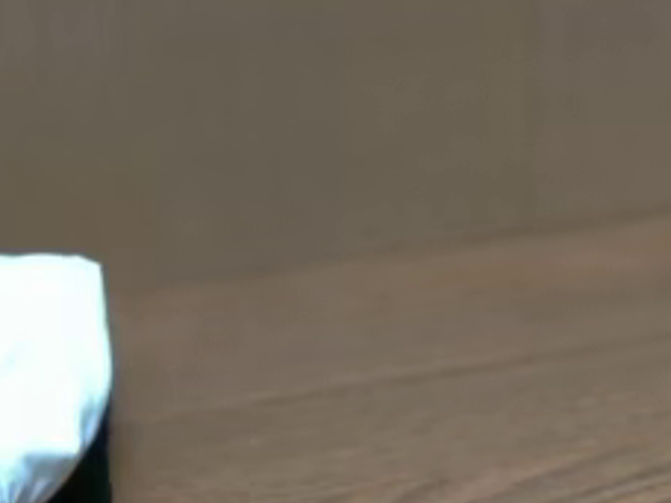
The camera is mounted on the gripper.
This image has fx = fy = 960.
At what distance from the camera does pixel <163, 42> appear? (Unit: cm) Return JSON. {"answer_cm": 56.5}
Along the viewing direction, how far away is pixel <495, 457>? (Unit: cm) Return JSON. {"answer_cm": 41.9}
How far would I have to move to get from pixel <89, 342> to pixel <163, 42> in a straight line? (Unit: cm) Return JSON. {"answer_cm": 24.5}
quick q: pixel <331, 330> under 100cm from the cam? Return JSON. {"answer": true}
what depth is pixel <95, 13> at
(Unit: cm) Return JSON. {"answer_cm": 55.3}
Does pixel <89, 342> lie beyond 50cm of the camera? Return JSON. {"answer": false}
